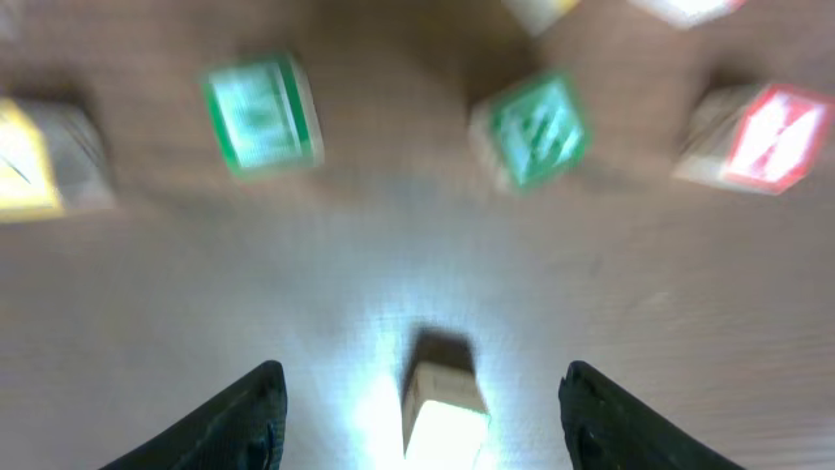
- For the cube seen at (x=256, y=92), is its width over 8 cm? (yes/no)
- no
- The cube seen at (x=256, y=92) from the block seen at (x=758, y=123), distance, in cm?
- They're about 18 cm apart.
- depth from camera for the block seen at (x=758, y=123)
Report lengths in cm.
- The camera is 16 cm from the block seen at (x=758, y=123).
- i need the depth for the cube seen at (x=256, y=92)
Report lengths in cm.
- About 14 cm.
